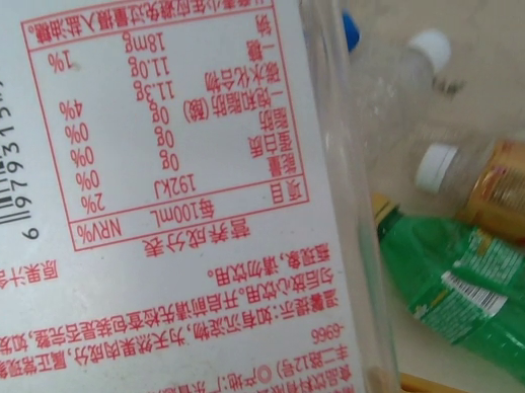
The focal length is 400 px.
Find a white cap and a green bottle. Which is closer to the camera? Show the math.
White cap: at (433, 43), depth ≈ 26.6 cm
Green bottle: at (464, 283), depth ≈ 21.5 cm
Depths: 21.5 < 26.6
Closer to the camera: green bottle
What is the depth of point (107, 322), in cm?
5.1
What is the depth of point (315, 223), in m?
0.05
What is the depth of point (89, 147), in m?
0.05
